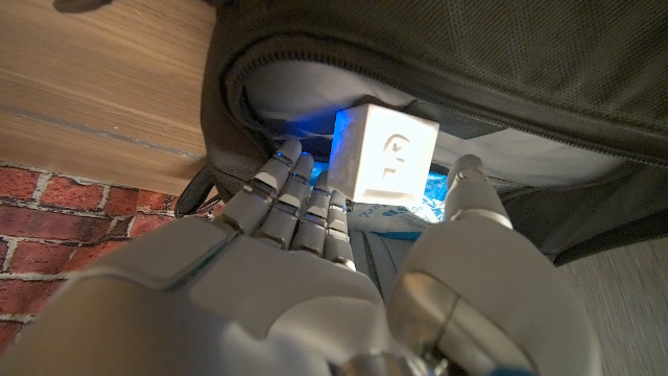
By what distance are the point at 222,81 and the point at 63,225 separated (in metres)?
0.676

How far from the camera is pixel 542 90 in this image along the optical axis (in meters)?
0.096

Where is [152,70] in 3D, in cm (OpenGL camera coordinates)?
(-18.4, 11.6, -23.0)

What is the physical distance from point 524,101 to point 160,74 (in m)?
0.303

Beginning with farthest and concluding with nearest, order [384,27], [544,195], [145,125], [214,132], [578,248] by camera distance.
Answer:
1. [145,125]
2. [544,195]
3. [578,248]
4. [214,132]
5. [384,27]

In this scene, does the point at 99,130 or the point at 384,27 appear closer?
the point at 384,27

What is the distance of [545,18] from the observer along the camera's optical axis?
8.7 centimetres

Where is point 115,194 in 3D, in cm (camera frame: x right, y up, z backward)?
(-53.1, 0.3, -55.3)

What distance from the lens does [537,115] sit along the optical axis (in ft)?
0.332

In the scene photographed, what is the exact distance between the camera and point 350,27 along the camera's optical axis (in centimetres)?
8.3

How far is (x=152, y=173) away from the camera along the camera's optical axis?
46.2 cm

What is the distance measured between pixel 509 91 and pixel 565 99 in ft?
0.080

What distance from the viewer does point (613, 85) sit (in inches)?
3.72

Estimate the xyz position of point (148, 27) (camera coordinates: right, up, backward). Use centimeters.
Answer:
(-15.6, 12.8, -19.1)

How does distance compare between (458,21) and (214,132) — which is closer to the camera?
(458,21)

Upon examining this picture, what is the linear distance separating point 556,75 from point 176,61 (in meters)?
0.280

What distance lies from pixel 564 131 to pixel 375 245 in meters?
0.198

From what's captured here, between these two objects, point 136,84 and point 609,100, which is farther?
point 136,84

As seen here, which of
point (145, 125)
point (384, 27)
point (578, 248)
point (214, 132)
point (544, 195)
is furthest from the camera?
point (145, 125)

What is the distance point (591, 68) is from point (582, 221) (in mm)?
171

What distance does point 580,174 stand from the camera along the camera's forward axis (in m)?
0.185

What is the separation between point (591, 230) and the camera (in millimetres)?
197

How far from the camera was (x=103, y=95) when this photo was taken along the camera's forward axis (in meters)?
0.267
